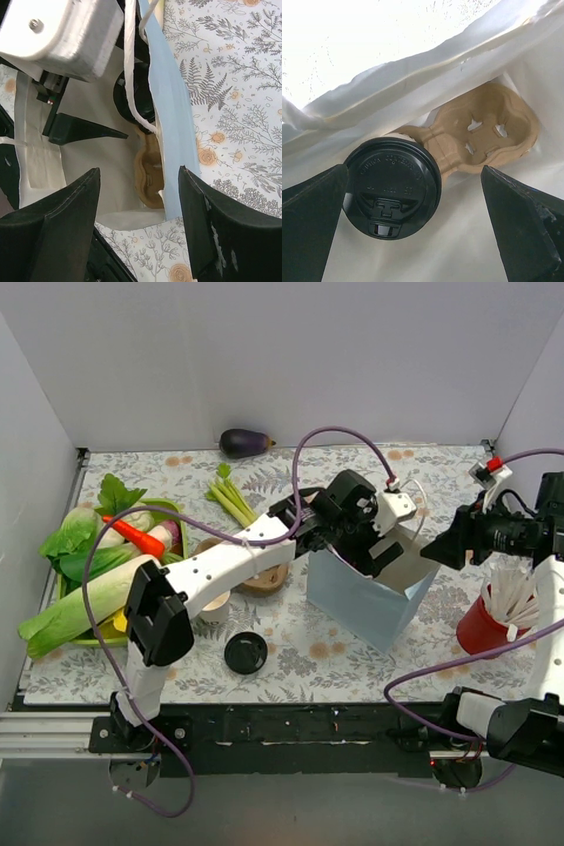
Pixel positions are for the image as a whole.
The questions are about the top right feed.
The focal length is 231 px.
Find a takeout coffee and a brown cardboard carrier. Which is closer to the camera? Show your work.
Takeout coffee: at (392, 185), depth ≈ 18.6 cm
Brown cardboard carrier: at (486, 132), depth ≈ 29.6 cm
Depths: 18.6 < 29.6
Closer to the camera: takeout coffee
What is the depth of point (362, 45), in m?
0.315
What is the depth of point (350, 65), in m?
0.318
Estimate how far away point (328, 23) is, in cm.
31.4
